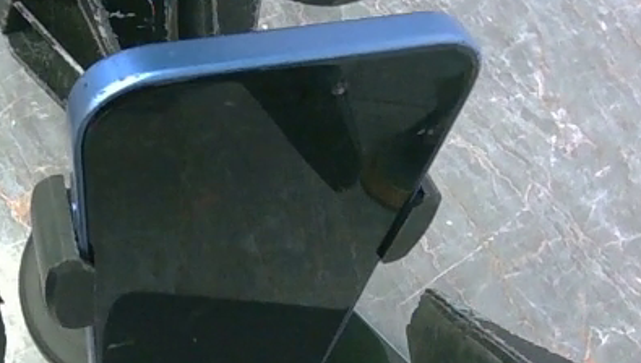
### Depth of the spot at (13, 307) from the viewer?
31.5cm

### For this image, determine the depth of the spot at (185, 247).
13.3cm

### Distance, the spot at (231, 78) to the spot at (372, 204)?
5.5cm

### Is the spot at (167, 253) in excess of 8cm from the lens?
Yes

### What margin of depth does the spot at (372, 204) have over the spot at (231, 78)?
4.5cm

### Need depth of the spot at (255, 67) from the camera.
10.5cm

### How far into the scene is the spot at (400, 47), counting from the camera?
11.5cm

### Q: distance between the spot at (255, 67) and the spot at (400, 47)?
2.5cm

